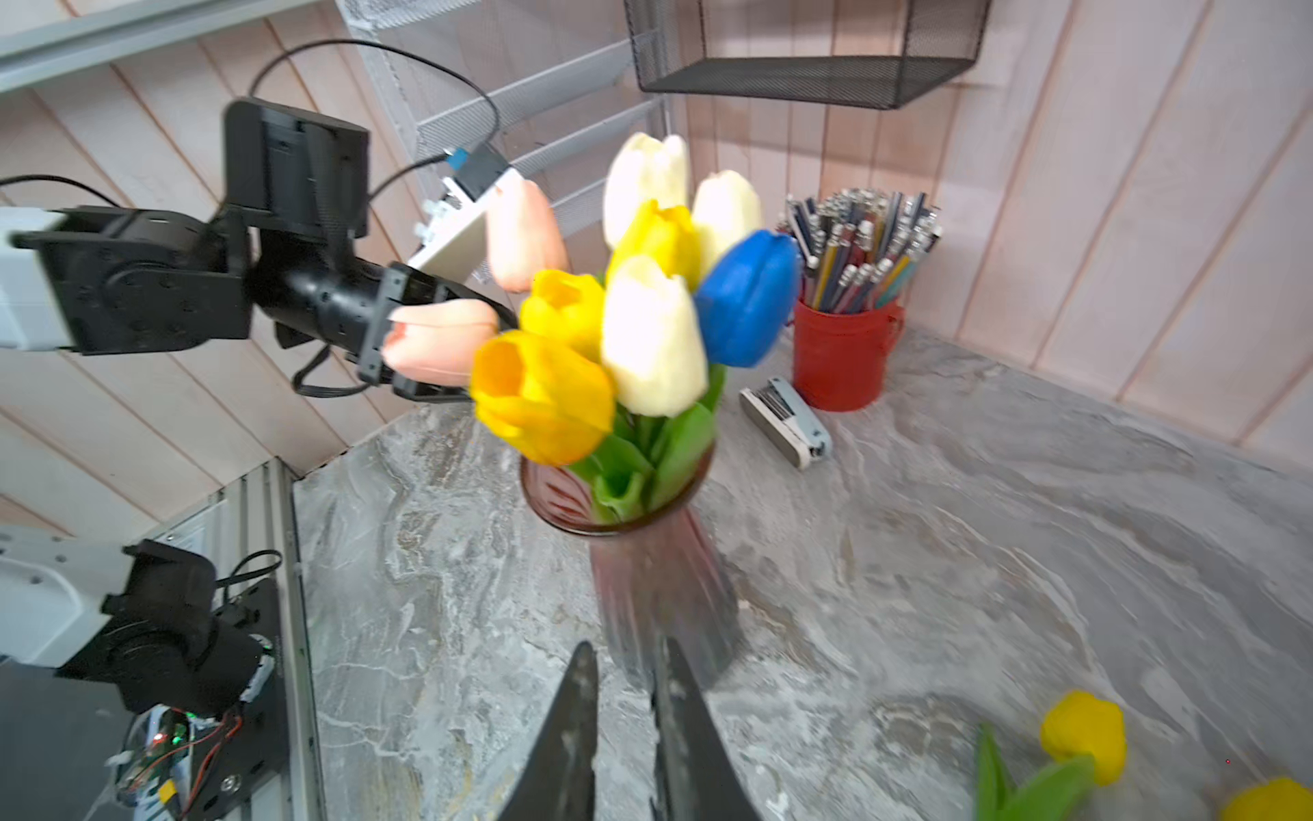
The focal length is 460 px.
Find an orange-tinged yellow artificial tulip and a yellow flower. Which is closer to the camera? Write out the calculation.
Orange-tinged yellow artificial tulip: pixel (663, 235), depth ≈ 15.7 cm
Yellow flower: pixel (544, 395), depth ≈ 11.9 cm
Depths: 11.9 < 15.7
Closer to the camera: yellow flower
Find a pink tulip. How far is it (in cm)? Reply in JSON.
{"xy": [440, 332], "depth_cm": 20.7}
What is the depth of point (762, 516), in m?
0.422
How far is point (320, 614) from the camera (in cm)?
46.1
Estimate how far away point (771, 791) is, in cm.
29.1
